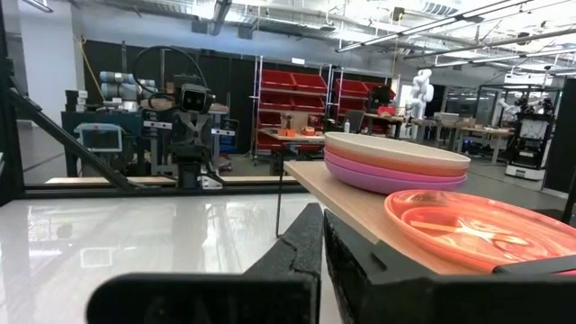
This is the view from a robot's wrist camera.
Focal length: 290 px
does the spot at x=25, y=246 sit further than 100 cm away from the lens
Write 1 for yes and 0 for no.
0
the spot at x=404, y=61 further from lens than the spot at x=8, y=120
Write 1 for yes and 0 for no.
1
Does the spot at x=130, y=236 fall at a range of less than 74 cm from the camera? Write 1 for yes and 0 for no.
1
